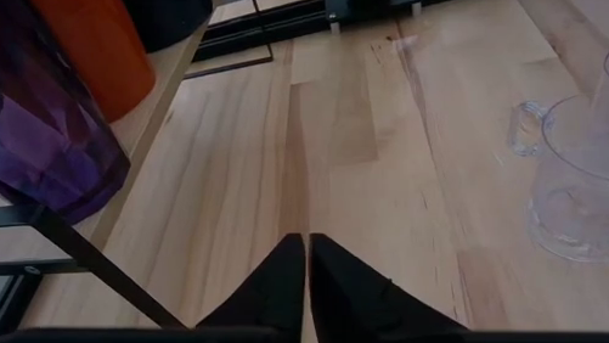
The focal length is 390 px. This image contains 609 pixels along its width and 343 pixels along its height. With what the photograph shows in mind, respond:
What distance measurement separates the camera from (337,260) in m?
0.086

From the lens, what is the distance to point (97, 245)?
0.614 ft

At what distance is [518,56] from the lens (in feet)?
1.410

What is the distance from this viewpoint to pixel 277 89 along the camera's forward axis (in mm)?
501

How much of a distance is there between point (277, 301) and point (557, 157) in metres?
0.341

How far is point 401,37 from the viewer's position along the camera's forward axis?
0.510 metres

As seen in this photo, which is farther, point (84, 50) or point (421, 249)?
point (421, 249)

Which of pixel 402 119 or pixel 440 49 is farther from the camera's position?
pixel 440 49

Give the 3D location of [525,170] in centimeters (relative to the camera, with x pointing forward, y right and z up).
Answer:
(33.0, 17.8, 0.0)

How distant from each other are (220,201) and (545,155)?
11.36 inches

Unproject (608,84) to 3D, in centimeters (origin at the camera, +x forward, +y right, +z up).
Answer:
(37.3, 27.1, 7.7)

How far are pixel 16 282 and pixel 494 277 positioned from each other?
414mm

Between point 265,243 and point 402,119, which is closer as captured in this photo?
point 265,243

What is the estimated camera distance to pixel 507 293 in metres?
0.266

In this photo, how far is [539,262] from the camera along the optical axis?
0.276 meters

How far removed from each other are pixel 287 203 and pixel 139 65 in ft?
0.577

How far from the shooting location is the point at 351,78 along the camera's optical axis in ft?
1.567

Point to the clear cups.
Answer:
[602, 147]
